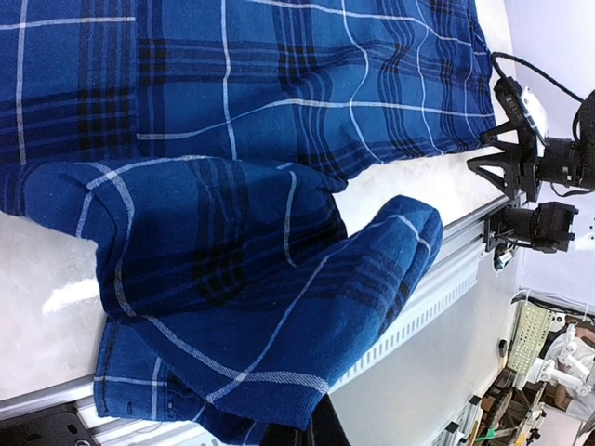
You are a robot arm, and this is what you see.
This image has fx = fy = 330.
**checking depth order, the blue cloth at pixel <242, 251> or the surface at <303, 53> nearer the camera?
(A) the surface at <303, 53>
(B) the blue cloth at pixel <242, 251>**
(B)

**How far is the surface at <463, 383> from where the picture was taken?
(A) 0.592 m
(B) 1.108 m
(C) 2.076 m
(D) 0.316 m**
(A)

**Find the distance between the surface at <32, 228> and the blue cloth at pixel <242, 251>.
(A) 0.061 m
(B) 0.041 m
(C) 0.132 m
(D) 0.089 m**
(C)

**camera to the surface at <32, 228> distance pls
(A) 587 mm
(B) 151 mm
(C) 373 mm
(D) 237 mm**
(B)

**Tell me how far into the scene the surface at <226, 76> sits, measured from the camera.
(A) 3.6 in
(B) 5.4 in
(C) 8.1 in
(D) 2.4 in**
(C)

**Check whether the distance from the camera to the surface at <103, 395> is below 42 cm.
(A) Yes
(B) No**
(A)

